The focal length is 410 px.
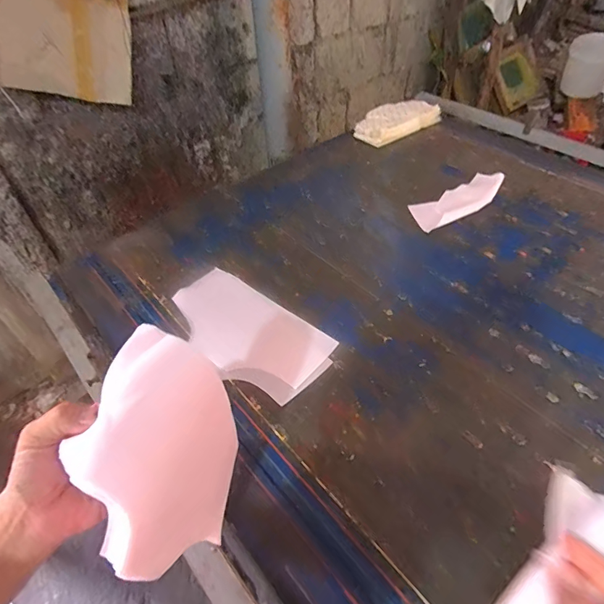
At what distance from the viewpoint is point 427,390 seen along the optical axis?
65.8 cm

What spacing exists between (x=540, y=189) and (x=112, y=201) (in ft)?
4.619

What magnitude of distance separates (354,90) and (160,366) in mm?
2007

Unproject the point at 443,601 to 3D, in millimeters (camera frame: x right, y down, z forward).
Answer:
(164, 346, 470)

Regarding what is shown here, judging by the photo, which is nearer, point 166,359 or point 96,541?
point 166,359

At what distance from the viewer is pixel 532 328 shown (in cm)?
74.0

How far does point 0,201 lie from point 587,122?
7.663 feet

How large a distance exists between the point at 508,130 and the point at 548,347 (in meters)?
0.869

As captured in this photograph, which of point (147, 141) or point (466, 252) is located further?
point (147, 141)

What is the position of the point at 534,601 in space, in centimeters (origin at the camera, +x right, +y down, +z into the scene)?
(16.8, 21.7, 29.5)

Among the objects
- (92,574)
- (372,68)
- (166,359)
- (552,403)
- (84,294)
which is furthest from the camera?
(372,68)

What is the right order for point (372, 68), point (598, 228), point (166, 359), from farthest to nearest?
point (372, 68)
point (598, 228)
point (166, 359)

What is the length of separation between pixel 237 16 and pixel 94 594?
79.36 inches

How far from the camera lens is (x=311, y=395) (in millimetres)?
661

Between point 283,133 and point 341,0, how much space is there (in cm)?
62.6

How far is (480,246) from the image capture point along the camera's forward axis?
895mm

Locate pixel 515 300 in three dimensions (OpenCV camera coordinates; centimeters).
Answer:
(41.3, -0.3, 78.5)

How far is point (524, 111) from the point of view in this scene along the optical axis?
6.430 feet

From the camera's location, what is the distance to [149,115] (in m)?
1.434

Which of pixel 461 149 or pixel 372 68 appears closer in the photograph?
pixel 461 149

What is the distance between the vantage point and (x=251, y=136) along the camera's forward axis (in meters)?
1.700

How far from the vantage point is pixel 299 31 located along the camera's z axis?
1.641 m

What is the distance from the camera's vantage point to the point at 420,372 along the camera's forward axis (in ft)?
2.236
